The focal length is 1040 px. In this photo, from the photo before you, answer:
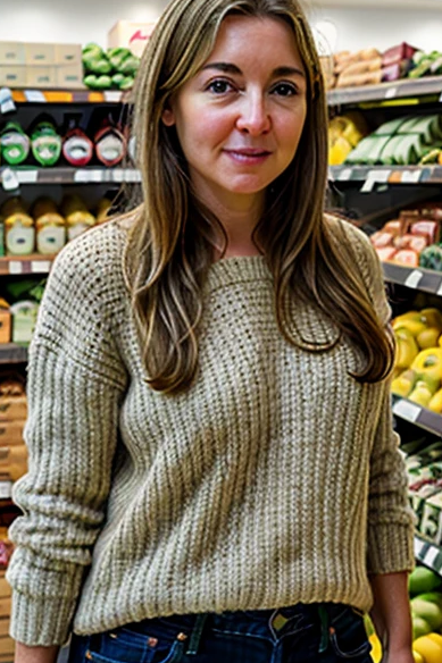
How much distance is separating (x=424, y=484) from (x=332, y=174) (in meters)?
1.19

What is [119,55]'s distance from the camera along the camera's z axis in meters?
3.79

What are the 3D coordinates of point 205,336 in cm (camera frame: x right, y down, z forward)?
(-2, 1, 123)

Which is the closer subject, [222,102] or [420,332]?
[222,102]

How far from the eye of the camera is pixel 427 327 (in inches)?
132

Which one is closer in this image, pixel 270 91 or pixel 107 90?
pixel 270 91

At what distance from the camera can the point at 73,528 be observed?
124 centimetres

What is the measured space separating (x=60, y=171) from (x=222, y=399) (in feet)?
8.62

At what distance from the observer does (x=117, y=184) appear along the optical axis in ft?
13.3

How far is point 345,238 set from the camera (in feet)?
4.54

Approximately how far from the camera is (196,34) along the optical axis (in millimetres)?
1195

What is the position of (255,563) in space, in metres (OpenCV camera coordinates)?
(0.04, 0.27, 1.19)

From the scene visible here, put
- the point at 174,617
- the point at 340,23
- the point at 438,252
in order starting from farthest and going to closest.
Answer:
1. the point at 340,23
2. the point at 438,252
3. the point at 174,617

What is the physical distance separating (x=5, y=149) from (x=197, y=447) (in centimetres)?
272

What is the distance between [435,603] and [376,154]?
1458 millimetres

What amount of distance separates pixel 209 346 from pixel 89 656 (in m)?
0.40

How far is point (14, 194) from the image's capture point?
396 centimetres

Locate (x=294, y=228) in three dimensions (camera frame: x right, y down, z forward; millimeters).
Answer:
(93, -129, 1303)

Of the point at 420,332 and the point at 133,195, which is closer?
the point at 133,195

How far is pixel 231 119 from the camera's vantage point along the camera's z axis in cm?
120

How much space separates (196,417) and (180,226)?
0.23 meters

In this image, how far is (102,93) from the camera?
12.2 feet

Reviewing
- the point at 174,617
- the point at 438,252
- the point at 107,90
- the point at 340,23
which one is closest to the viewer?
the point at 174,617
